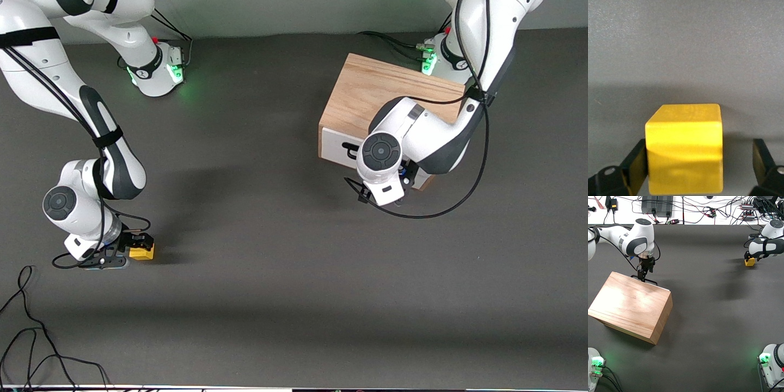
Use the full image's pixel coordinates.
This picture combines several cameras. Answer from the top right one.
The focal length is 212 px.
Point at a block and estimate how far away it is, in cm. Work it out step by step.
Location: (685, 153)
Edge pixels: (646, 150), (722, 148)
Size in pixels = sqrt((722 - 646)^2 + (150 - 148)^2) = 76 px
Actual size: about 4.7 cm
Distance from the camera = focal length * actual size / size in pixels = 212 * 4.7 / 76 = 13.1 cm
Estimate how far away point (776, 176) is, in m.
0.10
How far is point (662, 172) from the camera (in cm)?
13.1
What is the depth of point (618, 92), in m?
0.18
